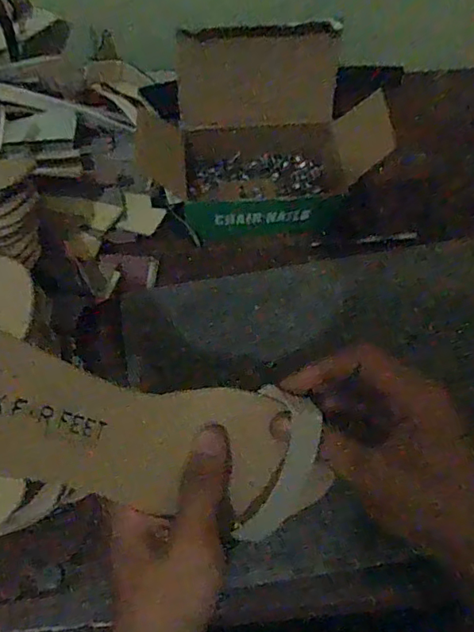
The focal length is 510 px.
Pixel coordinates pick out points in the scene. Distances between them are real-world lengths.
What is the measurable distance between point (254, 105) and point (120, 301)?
188 mm

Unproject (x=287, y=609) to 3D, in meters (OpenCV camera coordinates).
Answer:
(0.033, 0.191, 0.319)

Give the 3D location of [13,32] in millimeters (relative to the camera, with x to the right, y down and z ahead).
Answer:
(-166, -209, 384)

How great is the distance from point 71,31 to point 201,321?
25.9 cm

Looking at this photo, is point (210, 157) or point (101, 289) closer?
point (101, 289)

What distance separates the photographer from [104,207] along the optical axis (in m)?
0.392

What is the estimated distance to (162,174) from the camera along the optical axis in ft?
1.367

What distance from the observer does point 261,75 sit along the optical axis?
0.408 metres

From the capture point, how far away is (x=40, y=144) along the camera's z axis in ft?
1.245

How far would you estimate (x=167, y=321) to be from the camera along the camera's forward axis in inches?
14.74

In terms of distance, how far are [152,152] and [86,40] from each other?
10.5 cm

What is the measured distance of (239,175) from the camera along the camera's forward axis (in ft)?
1.421

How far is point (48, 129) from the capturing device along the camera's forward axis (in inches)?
15.22

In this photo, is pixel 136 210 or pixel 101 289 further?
pixel 136 210

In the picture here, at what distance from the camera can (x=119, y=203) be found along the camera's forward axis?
399mm

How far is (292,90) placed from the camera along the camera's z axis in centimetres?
41.1

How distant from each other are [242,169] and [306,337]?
0.512 feet

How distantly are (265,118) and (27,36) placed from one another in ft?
0.646

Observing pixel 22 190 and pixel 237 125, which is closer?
pixel 22 190

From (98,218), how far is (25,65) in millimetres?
134

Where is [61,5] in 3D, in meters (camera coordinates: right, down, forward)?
(-0.140, -0.245, 0.415)
